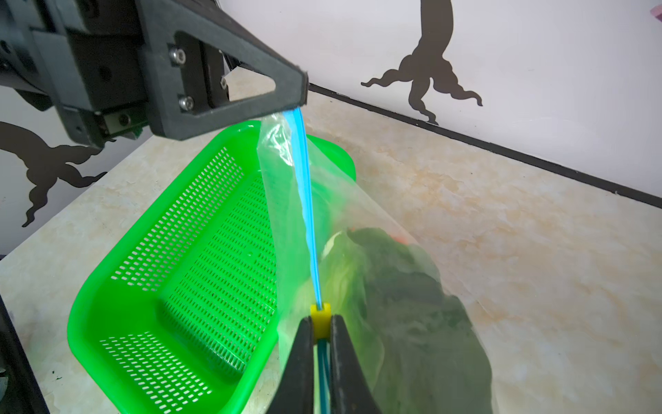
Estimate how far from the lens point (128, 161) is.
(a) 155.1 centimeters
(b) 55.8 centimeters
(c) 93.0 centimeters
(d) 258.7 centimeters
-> (b) 55.8 centimeters
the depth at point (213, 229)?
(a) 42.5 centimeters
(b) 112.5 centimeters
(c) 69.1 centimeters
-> (a) 42.5 centimeters
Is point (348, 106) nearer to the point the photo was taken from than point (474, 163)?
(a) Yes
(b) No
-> (b) No
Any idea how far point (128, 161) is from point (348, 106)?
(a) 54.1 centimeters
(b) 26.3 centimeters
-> (a) 54.1 centimeters
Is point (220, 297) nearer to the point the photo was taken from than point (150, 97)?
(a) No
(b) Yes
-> (a) No
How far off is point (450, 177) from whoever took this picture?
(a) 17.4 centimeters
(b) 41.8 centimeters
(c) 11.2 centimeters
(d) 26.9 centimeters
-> (b) 41.8 centimeters
